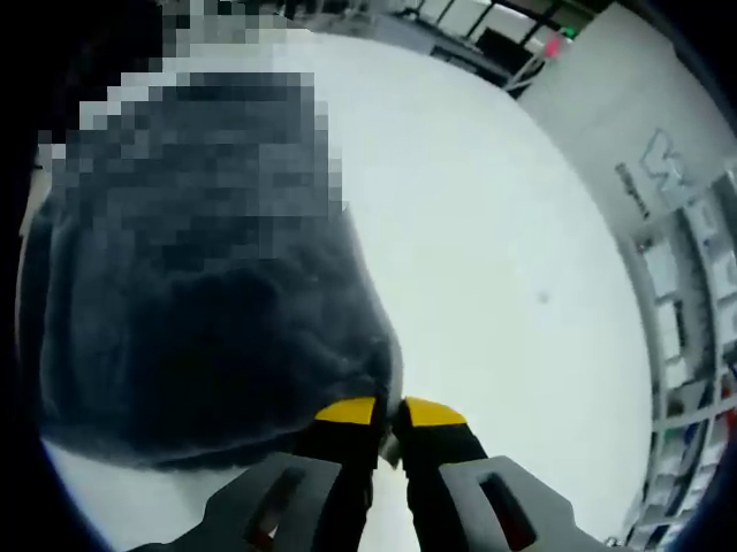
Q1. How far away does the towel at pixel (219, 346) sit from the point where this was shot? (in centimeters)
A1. ~9.8 cm

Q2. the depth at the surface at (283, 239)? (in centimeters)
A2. ~12.9 cm

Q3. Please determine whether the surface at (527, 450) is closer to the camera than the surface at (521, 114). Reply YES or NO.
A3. YES

